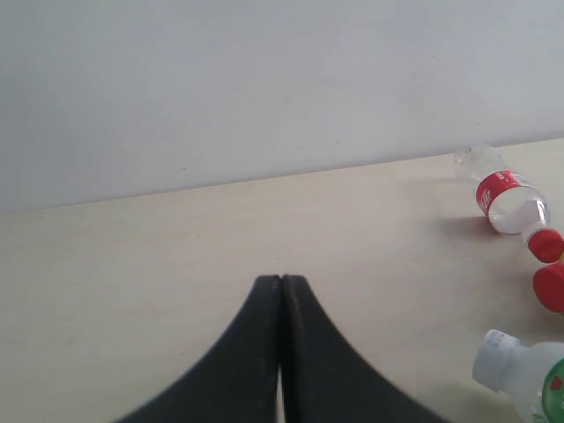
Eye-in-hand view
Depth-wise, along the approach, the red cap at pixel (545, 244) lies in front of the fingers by 258mm.
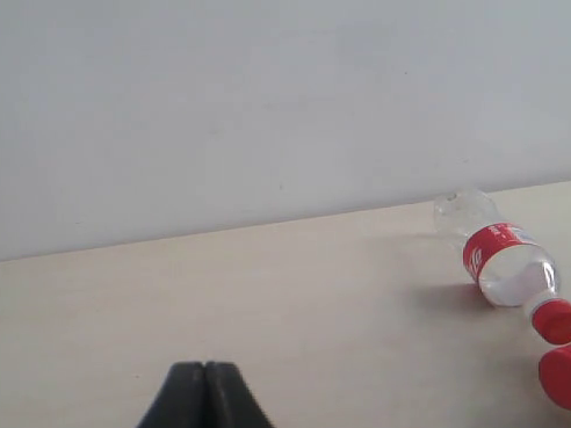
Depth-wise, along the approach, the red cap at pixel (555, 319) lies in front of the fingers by 257mm.
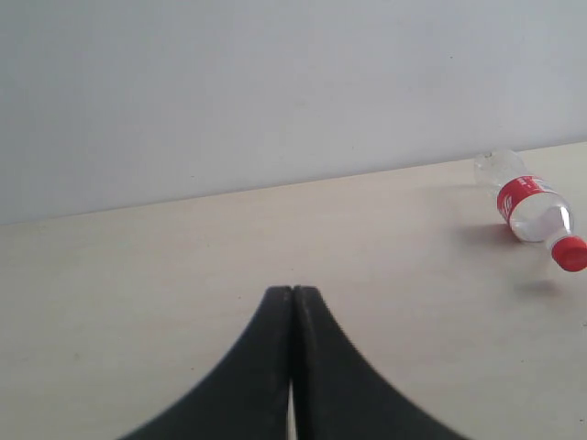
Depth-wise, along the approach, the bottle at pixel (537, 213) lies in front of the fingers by 341mm.
